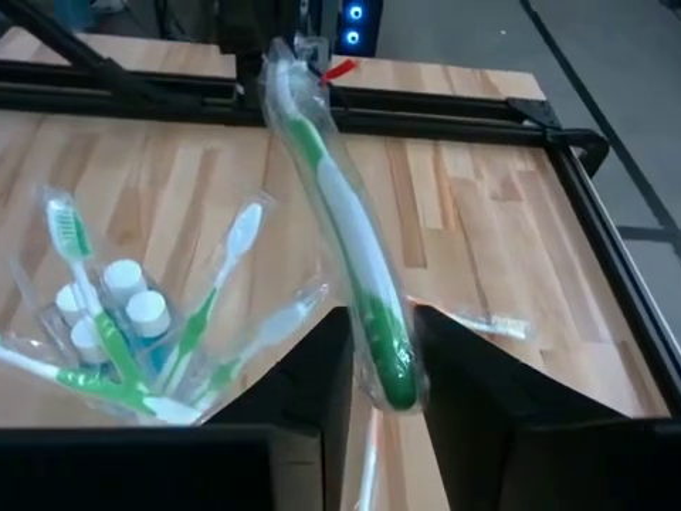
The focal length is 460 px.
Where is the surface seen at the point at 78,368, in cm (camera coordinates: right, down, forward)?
(-15.3, 6.6, 27.1)

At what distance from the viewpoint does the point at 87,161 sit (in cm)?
49.0

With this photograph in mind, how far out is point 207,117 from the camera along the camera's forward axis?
0.544 meters

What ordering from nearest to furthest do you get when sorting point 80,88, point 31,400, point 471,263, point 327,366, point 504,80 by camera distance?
point 327,366
point 31,400
point 471,263
point 80,88
point 504,80

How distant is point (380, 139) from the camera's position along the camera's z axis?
0.566 metres

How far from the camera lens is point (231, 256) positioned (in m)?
0.261

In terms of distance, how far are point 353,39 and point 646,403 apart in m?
2.096

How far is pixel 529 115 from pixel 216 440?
2.109 feet

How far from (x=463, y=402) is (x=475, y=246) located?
1.338 ft

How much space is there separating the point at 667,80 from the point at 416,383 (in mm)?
3200

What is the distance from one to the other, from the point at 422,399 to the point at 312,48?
563 millimetres

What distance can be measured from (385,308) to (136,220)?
1.317 ft

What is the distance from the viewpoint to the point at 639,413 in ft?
1.215

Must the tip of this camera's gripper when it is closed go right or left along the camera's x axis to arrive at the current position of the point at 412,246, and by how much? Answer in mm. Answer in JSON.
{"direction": "right", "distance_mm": 59}

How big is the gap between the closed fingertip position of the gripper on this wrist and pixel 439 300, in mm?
325

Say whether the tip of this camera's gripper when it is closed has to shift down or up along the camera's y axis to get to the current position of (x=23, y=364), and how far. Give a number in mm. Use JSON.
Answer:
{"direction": "down", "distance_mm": 35}

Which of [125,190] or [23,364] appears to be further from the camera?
[125,190]

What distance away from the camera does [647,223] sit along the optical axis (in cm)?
176.3

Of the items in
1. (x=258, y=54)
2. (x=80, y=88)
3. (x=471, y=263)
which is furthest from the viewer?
(x=80, y=88)

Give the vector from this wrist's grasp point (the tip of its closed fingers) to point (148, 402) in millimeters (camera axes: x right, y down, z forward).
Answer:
(-123, 67, 160)

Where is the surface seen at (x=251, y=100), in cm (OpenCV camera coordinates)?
(-10.3, -18.0, 53.7)

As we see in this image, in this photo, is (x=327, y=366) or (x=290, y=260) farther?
(x=290, y=260)

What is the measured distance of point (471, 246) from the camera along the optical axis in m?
0.469

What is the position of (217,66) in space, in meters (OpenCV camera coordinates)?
(-0.166, -0.257, 0.625)

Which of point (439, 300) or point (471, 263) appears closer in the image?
point (439, 300)

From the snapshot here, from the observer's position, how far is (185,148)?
20.46 inches

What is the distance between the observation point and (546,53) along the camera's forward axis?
2.595 m
